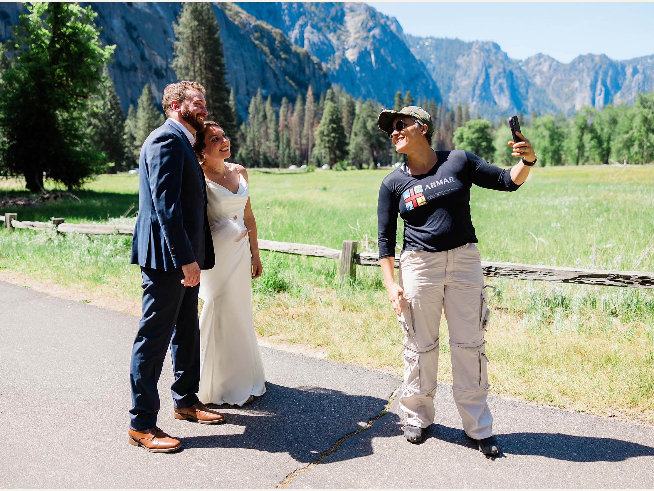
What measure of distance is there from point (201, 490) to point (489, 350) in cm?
334

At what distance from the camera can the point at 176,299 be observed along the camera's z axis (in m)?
3.39

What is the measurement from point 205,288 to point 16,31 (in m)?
28.0

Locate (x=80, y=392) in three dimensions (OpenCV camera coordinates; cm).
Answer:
(-210, 125, 414)

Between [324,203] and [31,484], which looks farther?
[324,203]

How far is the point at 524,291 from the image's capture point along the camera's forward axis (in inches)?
274

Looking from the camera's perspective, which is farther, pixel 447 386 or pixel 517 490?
pixel 447 386

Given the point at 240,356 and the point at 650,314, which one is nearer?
the point at 240,356

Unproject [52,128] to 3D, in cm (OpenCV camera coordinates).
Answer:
(-1481, -630, 2621)

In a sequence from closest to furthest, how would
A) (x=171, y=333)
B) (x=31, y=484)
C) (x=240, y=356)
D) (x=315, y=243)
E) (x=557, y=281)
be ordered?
(x=31, y=484) → (x=171, y=333) → (x=240, y=356) → (x=557, y=281) → (x=315, y=243)

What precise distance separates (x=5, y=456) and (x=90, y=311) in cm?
367

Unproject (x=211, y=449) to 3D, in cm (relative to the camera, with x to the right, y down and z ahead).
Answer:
(-78, 138, 332)

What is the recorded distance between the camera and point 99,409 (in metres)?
3.84

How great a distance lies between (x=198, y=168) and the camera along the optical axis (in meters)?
3.43

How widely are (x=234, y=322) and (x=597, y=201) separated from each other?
58.3ft

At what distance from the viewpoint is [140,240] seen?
331 centimetres

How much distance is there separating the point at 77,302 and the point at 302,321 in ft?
11.1

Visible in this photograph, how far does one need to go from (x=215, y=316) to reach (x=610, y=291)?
5413mm

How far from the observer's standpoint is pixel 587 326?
5.79m

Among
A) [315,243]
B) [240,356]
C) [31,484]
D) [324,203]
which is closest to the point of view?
[31,484]

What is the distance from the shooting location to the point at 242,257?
4.00 m

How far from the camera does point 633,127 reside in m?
74.6

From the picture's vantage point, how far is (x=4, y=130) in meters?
25.6
